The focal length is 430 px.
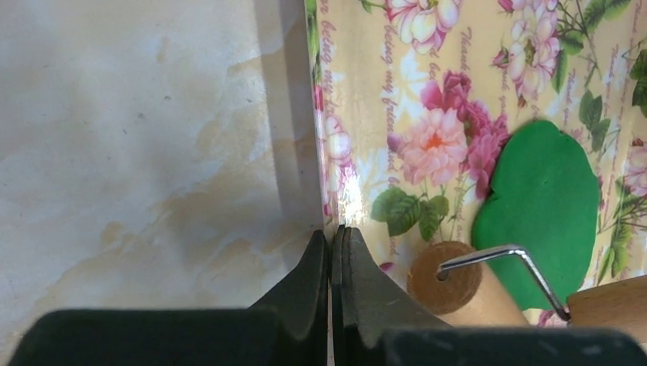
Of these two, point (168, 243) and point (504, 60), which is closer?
point (168, 243)

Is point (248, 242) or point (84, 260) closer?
point (84, 260)

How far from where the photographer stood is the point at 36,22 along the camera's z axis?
0.102 meters

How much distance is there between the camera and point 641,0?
20.8 centimetres

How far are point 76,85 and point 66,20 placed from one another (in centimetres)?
1.5

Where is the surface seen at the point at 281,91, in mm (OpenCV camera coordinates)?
(-13, -28, 134)

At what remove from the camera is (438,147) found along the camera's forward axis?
0.545 ft

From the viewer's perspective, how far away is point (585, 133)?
21.2 cm

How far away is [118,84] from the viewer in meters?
0.113

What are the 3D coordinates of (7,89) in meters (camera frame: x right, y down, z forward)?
(-0.074, -0.022, 0.103)

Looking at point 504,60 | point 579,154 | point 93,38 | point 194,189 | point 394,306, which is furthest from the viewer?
point 579,154

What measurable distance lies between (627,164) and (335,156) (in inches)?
7.70

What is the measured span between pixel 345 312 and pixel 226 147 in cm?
6.9

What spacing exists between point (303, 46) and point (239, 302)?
86 mm

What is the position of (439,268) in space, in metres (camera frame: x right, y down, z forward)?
(0.043, 0.032, 0.159)

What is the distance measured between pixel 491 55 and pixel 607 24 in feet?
0.264

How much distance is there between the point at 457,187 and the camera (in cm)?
17.6

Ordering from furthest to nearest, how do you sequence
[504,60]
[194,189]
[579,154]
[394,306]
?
1. [579,154]
2. [504,60]
3. [194,189]
4. [394,306]

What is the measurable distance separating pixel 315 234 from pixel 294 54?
0.058m

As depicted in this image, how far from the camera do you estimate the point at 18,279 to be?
0.114 metres

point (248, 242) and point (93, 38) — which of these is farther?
point (248, 242)

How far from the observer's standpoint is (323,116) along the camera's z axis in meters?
0.141

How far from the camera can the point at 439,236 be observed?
0.586ft
